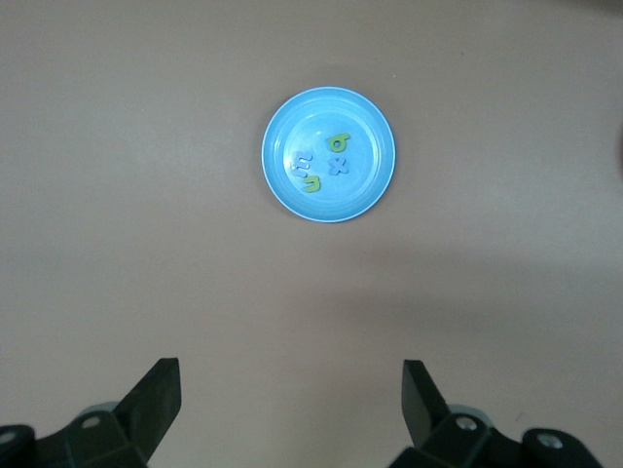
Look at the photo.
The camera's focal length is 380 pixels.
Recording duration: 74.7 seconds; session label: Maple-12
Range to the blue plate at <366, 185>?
around 22.9 inches
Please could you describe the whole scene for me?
The camera looks down on a smooth, greyish-beige surface with soft shadows across it. A blue plate with small green and blue character-shaped pieces on it lies in the upper middle. Two black gripper fingers reach in from the lower left and lower right corners.
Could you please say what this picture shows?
A round blue plate holding a few small green and blue letter-shaped pieces sits on a plain greyish surface, with two black gripper fingers at the bottom.
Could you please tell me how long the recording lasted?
The recording lasted 74.7 seconds.
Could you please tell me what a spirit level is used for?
A spirit level is used to check whether a surface is perfectly horizontal or vertical.
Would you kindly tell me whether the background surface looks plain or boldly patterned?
Mostly plain
